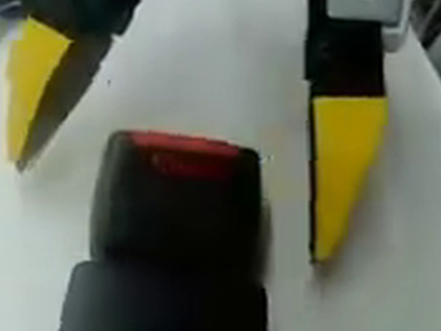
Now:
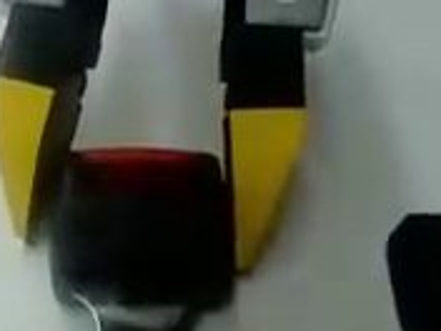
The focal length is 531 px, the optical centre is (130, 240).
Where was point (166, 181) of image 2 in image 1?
moved
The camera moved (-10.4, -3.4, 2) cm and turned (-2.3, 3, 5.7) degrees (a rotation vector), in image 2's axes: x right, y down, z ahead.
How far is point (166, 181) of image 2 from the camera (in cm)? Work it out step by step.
In image 1: it moved, so can't triangulate
Depth ~ 15.0 cm
